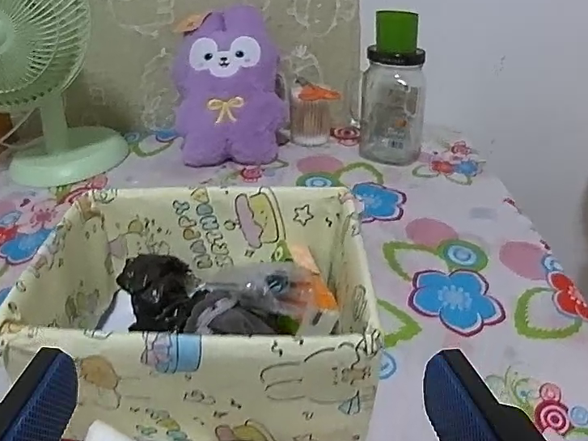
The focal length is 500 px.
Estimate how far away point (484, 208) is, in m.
0.500
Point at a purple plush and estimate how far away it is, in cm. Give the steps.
Position in the image: (233, 110)
Edges: (178, 88), (274, 83)
Apparent size = sqrt((274 - 178)**2 + (88 - 83)**2) = 96 px
True size ~ 12.2 cm
Distance = focal length * true size / apparent size = 500 * 12.2 / 96 = 63.5 cm
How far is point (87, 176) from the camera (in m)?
0.611
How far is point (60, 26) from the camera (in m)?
0.479
